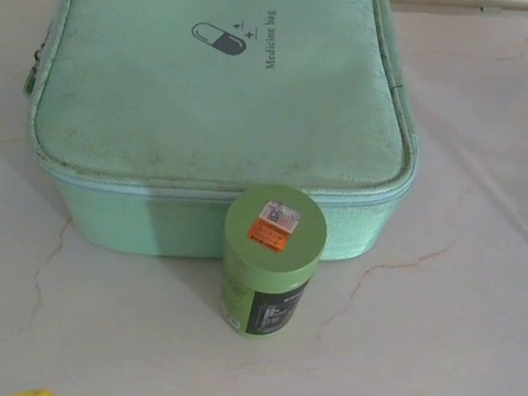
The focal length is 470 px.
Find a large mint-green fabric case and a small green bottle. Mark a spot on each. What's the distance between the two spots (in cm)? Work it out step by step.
Large mint-green fabric case: pixel (201, 76), depth ≈ 27.7 cm
Small green bottle: pixel (276, 228), depth ≈ 22.0 cm
Offset across the image ≈ 10.2 cm
Depth offset = 27.7 - 22.0 = 5.7 cm
Distance = √(offset across the image² + depth offset²) = √(10.2² + 5.7²) = 11.7 cm
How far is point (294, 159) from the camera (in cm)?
25.8
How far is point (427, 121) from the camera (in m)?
0.414
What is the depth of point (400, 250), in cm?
34.8
